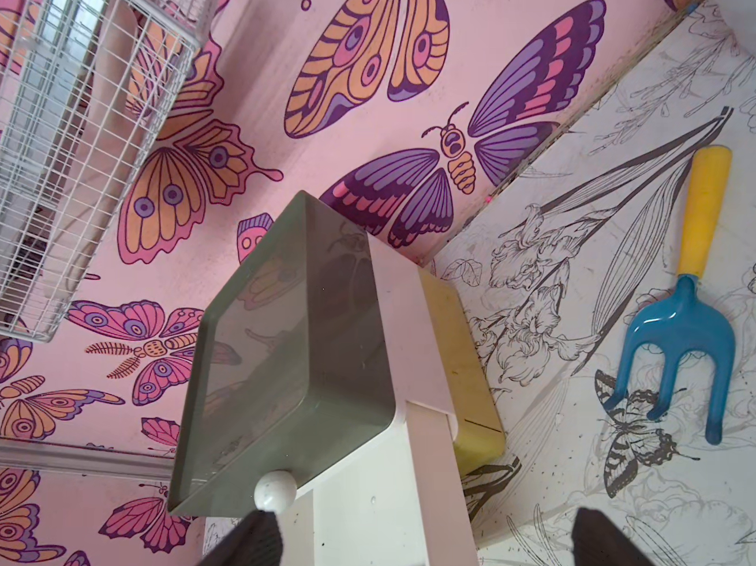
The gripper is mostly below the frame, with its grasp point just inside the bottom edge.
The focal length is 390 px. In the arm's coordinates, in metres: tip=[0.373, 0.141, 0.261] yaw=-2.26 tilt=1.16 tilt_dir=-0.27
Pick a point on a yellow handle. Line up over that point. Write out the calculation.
Yellow handle: at (712, 159)
Where the gripper would land: (690, 552)
Offset right in the picture ≈ 0.095 m
Offset up in the picture ≈ 0.247 m
Picture right, in the arm's axes = (cos(yaw), sin(yaw)) = (cos(-2.26), sin(-2.26)) = (-0.636, -0.772)
Picture up, in the arm's axes = (-sin(yaw), cos(yaw)) = (0.772, -0.636)
Move = offset right · picture right + offset up · picture up = 0.095 · (-0.636, -0.772) + 0.247 · (0.772, -0.636) = (0.130, -0.230) m
Goal = tip + move = (0.373, 0.141) + (0.130, -0.230) = (0.503, -0.089) m
Distance to move = √(0.130² + (-0.230)²) = 0.264 m
Lined up before the move (within 0.02 m)? 0.264 ≥ 0.02, so no
